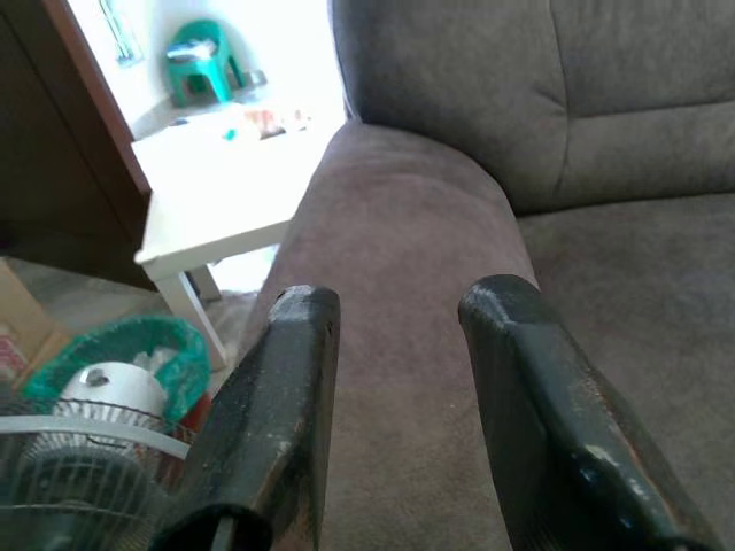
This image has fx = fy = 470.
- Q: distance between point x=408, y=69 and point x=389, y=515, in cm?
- 54.5 centimetres
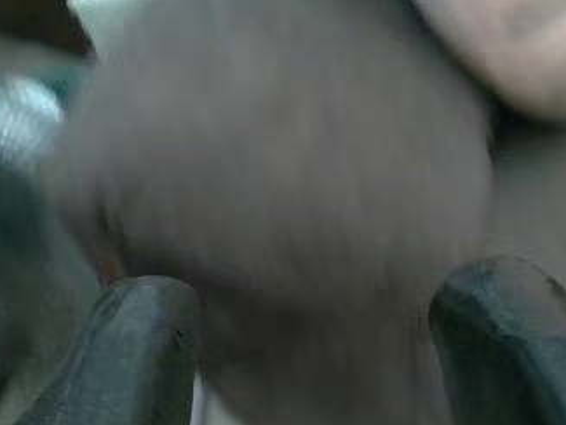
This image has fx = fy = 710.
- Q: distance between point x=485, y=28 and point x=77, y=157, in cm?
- 25.7 centimetres
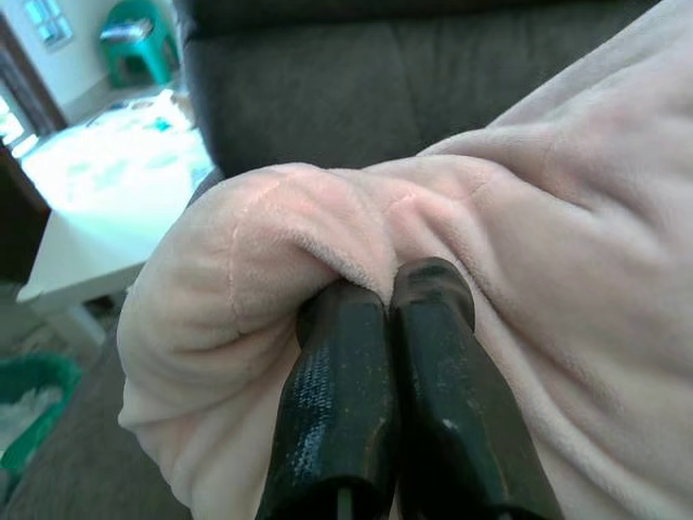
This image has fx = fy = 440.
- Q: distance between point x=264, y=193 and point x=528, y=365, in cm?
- 6.7 centimetres
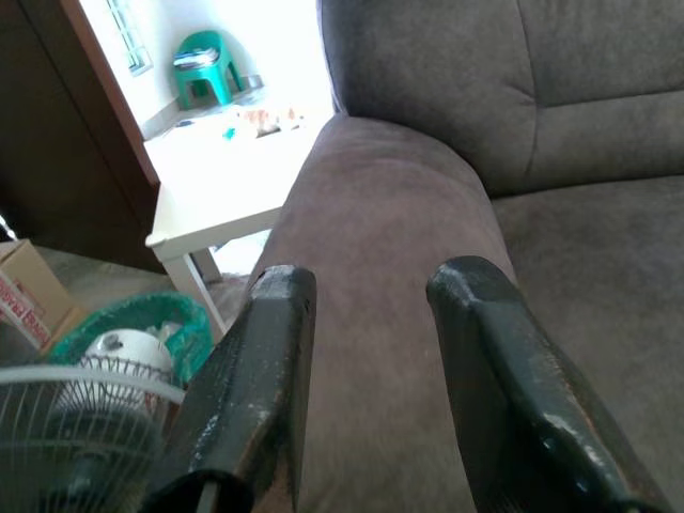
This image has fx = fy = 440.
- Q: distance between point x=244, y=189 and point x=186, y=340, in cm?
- 40.1 centimetres
